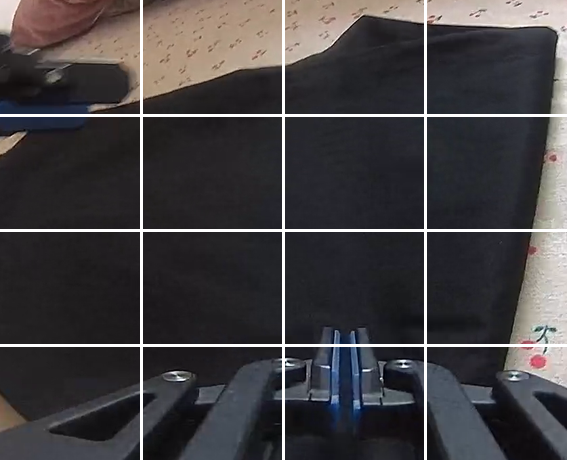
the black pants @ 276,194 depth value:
25.3cm
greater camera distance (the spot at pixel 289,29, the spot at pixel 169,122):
The spot at pixel 289,29
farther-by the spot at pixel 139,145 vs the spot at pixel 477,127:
13.6cm
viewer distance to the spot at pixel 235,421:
7.5cm
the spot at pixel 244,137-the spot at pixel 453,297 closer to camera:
The spot at pixel 453,297
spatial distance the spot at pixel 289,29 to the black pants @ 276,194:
23.1cm
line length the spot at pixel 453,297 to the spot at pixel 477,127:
8.8cm
